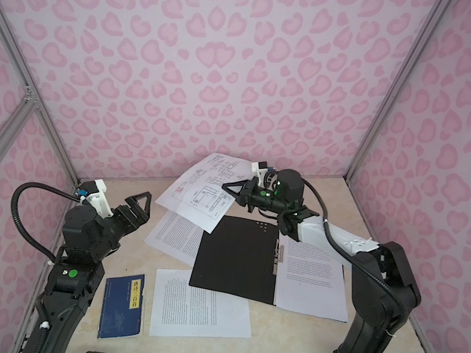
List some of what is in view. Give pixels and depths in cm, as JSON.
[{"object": "back right paper sheet", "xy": [336, 311], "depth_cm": 86.8}, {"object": "blue book", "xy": [120, 312], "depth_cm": 86.3}, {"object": "front printed paper sheet", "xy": [179, 308], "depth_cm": 87.8}]
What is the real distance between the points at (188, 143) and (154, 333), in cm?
69.0
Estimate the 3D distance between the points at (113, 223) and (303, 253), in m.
0.681
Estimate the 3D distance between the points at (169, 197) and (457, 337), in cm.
87.2
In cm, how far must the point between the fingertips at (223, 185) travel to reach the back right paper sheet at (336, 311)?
51.4
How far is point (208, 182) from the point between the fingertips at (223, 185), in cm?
5.3
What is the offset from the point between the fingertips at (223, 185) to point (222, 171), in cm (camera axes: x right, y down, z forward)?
0.4, -4.8, 5.8
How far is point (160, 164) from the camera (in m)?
1.209
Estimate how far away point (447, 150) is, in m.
0.791
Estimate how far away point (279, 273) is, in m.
0.945
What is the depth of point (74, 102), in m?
0.999
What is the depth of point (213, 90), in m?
0.975
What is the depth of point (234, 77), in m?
0.944
